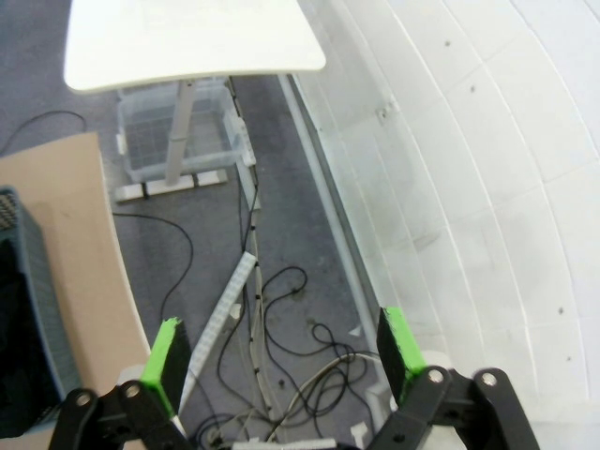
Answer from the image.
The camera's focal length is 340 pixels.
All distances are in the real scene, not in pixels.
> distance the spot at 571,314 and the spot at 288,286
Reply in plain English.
Straight-line distance, the spot at 571,314 to the spot at 288,286: 1.13 m.
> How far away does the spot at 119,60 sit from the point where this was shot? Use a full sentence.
The distance between the lens and the spot at 119,60 is 0.55 m.
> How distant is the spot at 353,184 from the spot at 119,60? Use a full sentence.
The estimated distance from the spot at 353,184 to the spot at 119,60 is 1.17 m.
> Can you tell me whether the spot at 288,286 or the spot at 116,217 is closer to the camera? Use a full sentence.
Between the spot at 288,286 and the spot at 116,217, the lens is nearest to the spot at 116,217.
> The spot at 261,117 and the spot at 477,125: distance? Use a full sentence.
The spot at 261,117 and the spot at 477,125 are 1.09 m apart.
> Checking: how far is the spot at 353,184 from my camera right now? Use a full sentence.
From where the picture was taken, the spot at 353,184 is about 1.54 m away.
